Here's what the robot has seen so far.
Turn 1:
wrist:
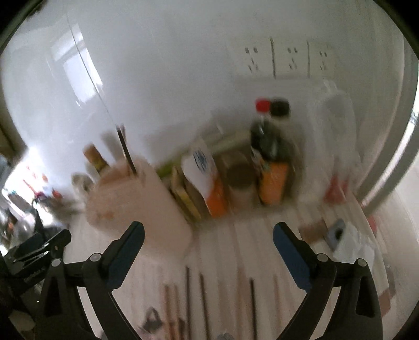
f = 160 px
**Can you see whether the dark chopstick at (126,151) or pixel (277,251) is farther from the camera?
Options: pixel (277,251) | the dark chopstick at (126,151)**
pixel (277,251)

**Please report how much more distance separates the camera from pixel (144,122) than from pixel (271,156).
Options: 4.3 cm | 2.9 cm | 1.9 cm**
4.3 cm

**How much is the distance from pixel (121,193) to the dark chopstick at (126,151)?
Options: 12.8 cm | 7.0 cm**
7.0 cm

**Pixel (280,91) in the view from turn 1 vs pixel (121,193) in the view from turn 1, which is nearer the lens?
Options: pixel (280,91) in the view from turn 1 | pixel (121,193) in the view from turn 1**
pixel (121,193) in the view from turn 1

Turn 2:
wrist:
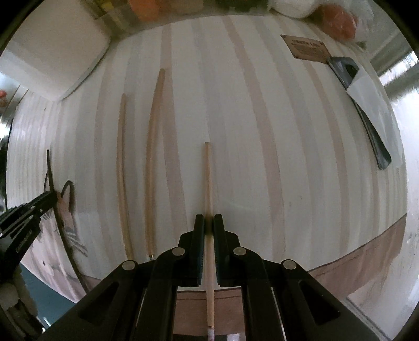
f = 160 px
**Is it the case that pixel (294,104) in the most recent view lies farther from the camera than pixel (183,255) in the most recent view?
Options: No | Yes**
Yes

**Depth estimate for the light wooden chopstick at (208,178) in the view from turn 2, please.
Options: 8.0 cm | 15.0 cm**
15.0 cm

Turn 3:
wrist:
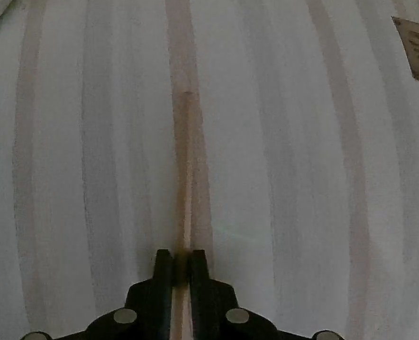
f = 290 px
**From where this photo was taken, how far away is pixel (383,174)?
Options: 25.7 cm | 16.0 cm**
16.0 cm

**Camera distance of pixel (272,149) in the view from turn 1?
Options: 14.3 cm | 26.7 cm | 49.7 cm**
26.7 cm

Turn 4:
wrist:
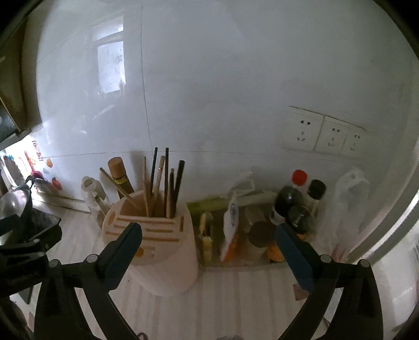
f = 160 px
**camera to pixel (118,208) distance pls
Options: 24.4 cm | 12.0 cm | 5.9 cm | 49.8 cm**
24.4 cm

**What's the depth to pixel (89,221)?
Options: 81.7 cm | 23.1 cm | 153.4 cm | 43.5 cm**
43.5 cm

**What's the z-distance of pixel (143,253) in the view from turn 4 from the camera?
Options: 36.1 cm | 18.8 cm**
18.8 cm

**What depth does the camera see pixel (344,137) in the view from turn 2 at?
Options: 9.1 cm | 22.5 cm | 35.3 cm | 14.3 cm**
14.3 cm

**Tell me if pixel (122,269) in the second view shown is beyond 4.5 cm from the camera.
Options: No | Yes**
Yes

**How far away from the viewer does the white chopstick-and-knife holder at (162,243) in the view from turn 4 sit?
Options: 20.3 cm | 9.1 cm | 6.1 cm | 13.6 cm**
20.3 cm

